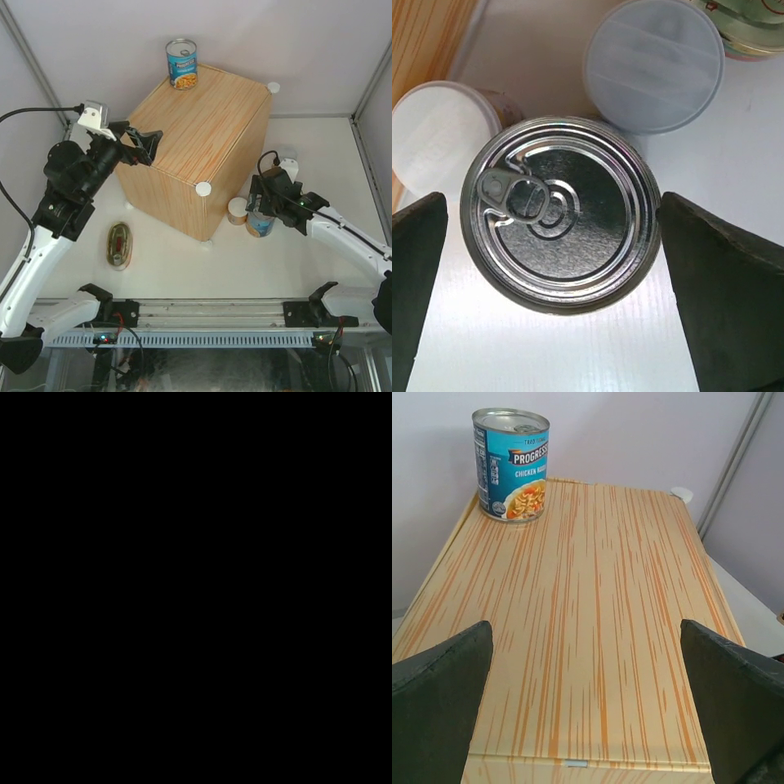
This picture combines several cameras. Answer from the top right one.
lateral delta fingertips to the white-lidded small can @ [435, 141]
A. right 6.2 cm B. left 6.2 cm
B.
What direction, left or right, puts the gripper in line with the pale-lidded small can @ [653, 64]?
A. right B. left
A.
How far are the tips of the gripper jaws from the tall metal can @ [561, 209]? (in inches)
0.6 in
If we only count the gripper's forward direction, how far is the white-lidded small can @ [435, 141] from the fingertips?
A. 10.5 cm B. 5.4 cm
B.
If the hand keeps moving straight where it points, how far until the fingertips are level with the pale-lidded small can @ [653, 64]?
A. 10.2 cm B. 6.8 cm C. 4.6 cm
B.
